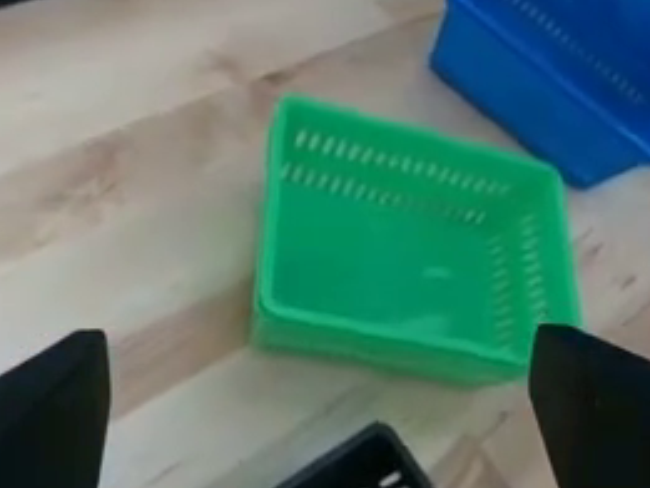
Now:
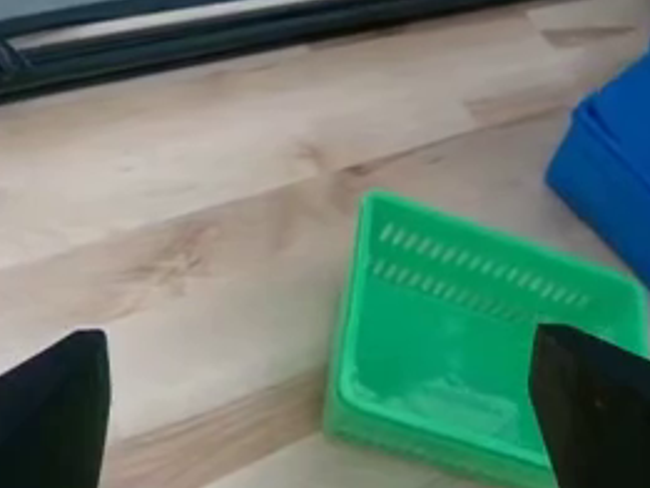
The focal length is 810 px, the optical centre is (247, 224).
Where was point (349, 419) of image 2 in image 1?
[276, 329]
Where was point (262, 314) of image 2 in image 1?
[184, 233]
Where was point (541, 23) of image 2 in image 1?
out of view
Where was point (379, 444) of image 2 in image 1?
[309, 350]
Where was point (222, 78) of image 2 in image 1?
out of view
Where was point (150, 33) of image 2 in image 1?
out of view
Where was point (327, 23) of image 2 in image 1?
out of view
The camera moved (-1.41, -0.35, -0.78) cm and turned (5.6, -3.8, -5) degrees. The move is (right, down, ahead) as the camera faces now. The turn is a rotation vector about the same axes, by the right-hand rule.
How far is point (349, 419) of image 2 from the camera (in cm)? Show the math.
In image 1: (276, 329)
Lens distortion: small
Without the rotation = (276, 329) rotated by (-5.6, 3.8, 5) degrees = (318, 416)
Parallax in x = 318 - 349 = -31 px
Pixels from centre = 318 - 247 = 71 px
Depth = (focal length × move right - pixels from centre × move ahead) / parallax = (810 × (-1.41) - 71 × (-0.78)) / (-31) = (-1142.1 - (-55.38)) / (-31) = -1086.72 / (-31) = 35.1 cm
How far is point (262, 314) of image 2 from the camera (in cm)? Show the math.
In image 1: (184, 233)
Lens distortion: small
Without the rotation = (184, 233) rotated by (-5.6, 3.8, 5) degrees = (234, 309)
Parallax in x = 234 - 262 = -28 px
Pixels from centre = 234 - 247 = -13 px
Depth = (focal length × move right - pixels from centre × move ahead) / parallax = (810 × (-1.41) - (-13) × (-0.78)) / (-28) = (-1142.1 - 10.14) / (-28) = -1152.24 / (-28) = 41.2 cm
